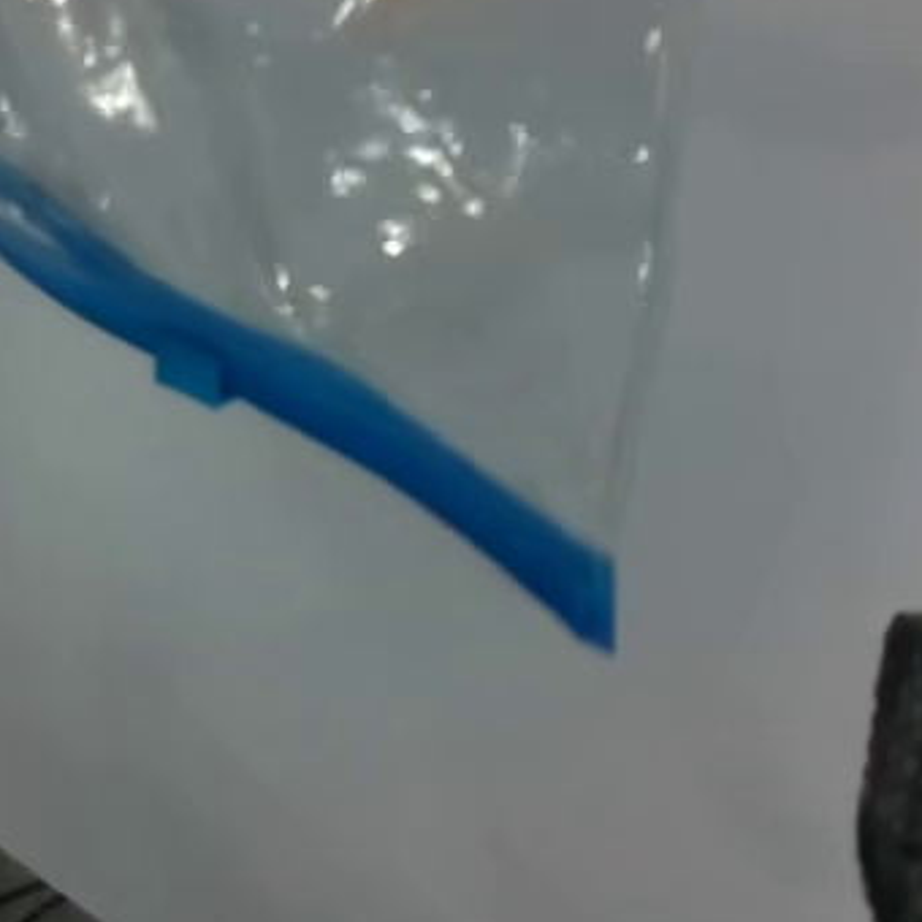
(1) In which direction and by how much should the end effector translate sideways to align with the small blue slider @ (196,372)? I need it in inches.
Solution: 0.6 inches to the left
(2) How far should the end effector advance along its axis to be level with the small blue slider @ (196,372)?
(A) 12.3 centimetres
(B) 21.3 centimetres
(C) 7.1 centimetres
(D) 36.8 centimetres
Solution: (C) 7.1 centimetres
